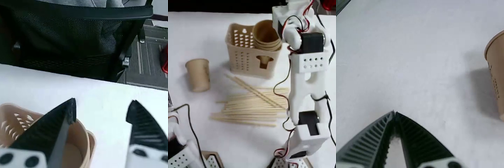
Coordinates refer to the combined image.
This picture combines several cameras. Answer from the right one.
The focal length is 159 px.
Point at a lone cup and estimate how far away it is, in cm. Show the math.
Position in the image: (503, 73)
Opposite edges: (499, 32), (499, 115)
Size in pixels = 115 − 32 = 83 px
Real size ≈ 8.0 cm
Depth = focal length × real size ÷ size in pixels = 159 × 8.0 ÷ 83 = 15.3 cm
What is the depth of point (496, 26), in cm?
22.8
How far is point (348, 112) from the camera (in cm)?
21.4
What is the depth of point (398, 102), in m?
0.203
